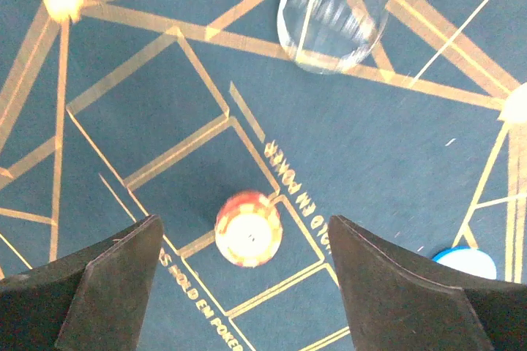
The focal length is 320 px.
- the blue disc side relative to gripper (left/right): Right.
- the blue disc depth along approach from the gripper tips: 0.7 inches.
